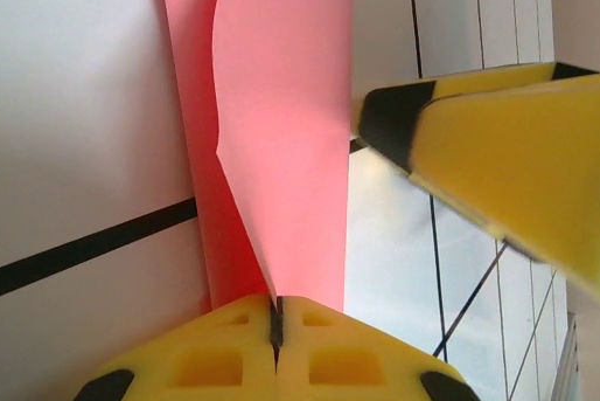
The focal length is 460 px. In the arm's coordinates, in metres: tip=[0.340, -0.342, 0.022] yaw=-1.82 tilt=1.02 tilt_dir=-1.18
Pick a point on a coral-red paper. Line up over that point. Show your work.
Coral-red paper: at (278, 91)
Going straight down, the gripper lands at: (232, 309)
Gap right in the image ≈ 0.001 m
Gap up in the image ≈ 0.048 m
Image right, in the arm's axes = (cos(yaw), sin(yaw)) = (cos(-1.82), sin(-1.82)) = (-0.247, -0.969)
Image up, in the arm's axes = (-sin(yaw), cos(yaw)) = (0.969, -0.247)
Move = gap right × image right + gap up × image up = 0.001 × (-0.247, -0.969) + 0.048 × (0.969, -0.247) = (0.046, -0.013) m
Goal = tip + move = (0.340, -0.342) + (0.046, -0.013) = (0.386, -0.355) m
Length of the move = √(0.046² + (-0.013)²) = 0.048 m
Lined up before the move (within 0.02 m)? 0.048 ≥ 0.02, so no
